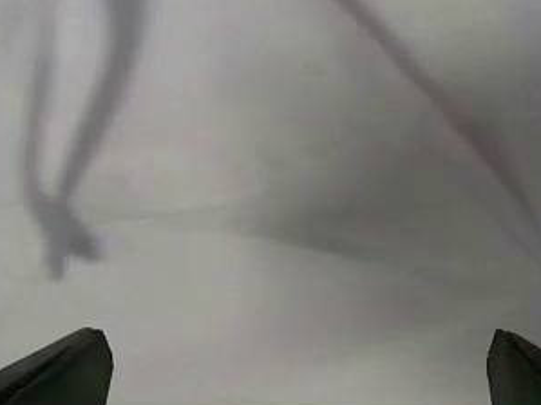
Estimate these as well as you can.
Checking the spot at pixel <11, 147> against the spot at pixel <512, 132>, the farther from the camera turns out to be the spot at pixel <11, 147>.
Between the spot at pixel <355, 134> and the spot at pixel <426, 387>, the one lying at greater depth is the spot at pixel <426, 387>.
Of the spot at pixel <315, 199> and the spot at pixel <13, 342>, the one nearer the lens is the spot at pixel <315, 199>.
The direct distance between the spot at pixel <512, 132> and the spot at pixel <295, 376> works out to 120 mm.
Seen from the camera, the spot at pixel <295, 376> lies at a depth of 239 mm.
